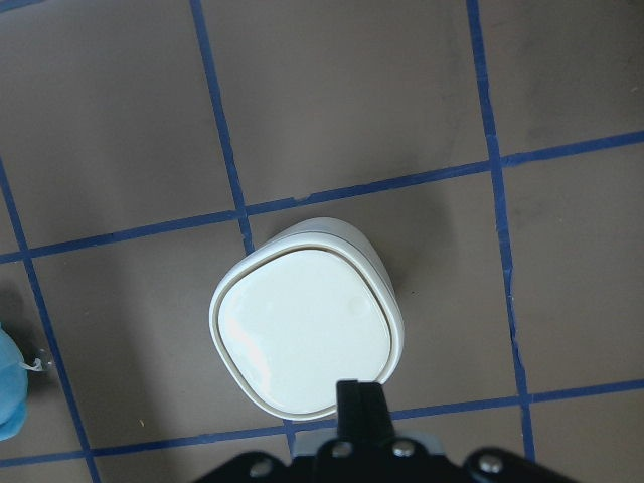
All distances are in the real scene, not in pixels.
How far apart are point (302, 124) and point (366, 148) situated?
6.4 cm

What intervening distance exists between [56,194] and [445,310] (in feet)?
1.330

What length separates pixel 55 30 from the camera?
43.6 cm

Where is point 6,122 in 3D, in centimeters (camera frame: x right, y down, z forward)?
(-31.7, -11.5, 45.6)

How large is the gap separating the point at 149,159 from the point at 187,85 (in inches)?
3.19

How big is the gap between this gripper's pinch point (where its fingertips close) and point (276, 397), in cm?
19.9

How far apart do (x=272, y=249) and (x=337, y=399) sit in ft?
0.613

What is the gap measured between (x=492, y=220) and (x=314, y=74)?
21.3 cm

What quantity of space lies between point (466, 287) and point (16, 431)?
496mm

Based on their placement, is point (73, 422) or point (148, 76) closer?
point (148, 76)

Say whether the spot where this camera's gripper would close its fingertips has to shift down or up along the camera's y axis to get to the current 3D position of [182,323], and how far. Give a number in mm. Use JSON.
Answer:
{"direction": "down", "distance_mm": 29}

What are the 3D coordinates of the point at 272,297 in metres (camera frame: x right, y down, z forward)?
(-0.039, 0.041, 0.325)

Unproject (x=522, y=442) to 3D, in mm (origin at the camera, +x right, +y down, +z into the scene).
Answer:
(200, 210, 476)

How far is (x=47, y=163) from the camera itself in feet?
1.514

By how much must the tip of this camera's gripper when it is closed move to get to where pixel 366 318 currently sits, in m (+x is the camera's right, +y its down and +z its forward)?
(0.016, -0.004, 0.164)

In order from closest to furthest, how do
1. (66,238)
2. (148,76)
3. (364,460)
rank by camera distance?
(364,460) → (148,76) → (66,238)

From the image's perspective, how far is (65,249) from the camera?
48.0 centimetres

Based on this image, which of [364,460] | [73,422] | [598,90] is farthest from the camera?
[73,422]

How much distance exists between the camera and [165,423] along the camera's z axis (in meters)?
0.512

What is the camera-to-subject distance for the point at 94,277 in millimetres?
483

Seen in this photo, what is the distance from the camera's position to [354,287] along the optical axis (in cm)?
32.0

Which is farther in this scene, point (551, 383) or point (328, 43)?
point (551, 383)

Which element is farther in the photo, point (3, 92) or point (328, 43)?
point (3, 92)

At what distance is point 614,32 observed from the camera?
1.297ft

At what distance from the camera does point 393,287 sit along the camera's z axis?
18.02 inches

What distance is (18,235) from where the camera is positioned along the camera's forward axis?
0.481 metres

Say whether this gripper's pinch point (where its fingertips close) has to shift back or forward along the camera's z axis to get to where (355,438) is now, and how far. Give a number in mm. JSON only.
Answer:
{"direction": "back", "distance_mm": 39}
